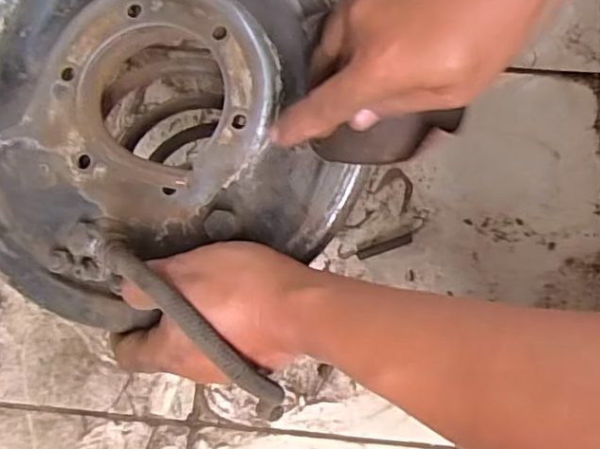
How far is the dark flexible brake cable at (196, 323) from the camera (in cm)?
30.5
